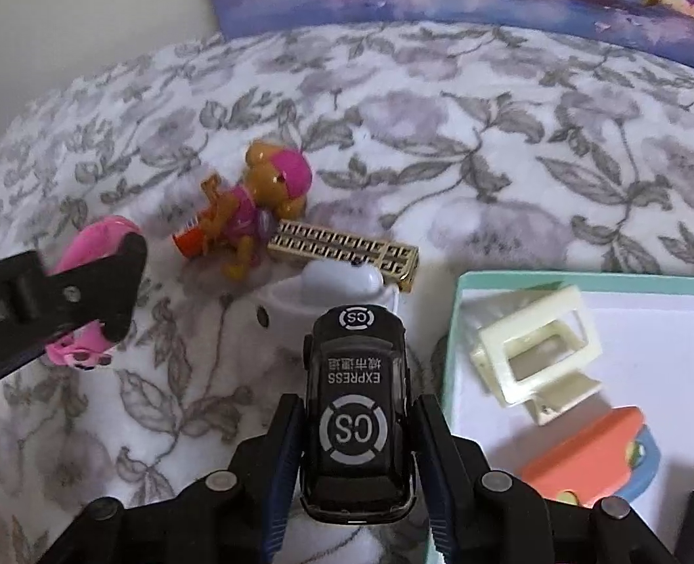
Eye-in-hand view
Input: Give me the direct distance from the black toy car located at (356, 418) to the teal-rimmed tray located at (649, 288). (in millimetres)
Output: It comes to 154 mm.
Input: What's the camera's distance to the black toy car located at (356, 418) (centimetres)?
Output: I'd estimate 10.5 cm.
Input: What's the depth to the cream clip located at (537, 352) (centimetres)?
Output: 15.2 cm from the camera.
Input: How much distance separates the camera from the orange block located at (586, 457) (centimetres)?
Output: Estimated at 12.7 cm.
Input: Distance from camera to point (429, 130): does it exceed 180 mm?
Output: yes
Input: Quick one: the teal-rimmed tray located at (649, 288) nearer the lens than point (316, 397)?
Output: no
